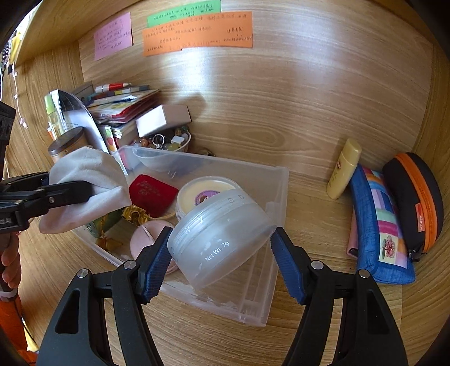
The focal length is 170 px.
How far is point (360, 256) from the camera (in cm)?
14.0
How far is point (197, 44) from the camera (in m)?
0.211
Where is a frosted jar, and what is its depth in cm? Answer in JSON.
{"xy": [219, 239], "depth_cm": 7.9}
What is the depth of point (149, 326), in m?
0.132
